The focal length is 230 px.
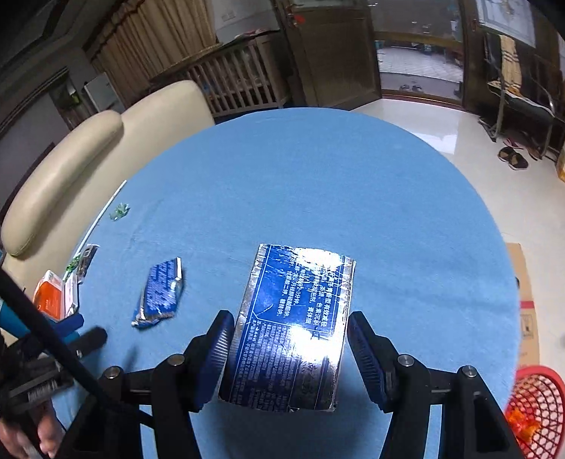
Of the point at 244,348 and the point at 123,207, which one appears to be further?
the point at 123,207

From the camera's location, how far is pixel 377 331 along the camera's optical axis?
16.6 cm

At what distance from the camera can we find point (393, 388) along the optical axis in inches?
2.23

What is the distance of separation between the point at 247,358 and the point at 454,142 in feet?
6.004

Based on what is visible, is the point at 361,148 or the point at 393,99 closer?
the point at 361,148

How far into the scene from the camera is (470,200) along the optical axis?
0.220m

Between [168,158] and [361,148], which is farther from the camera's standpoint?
[168,158]

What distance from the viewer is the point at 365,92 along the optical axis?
5.886ft

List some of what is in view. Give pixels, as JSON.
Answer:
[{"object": "red mesh basket", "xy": [541, 413]}]

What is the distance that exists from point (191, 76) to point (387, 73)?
256.6 centimetres

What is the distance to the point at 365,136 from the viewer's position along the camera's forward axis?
0.357m

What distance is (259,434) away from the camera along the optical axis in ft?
0.433

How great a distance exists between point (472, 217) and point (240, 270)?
27.8 centimetres

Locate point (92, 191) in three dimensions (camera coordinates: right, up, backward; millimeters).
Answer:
(-549, 127, -499)

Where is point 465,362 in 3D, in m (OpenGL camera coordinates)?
(0.150, -0.104, -0.120)

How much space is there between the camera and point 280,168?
35.0 cm

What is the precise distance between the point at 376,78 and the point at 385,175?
2155mm

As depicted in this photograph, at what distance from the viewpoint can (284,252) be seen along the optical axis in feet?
0.432
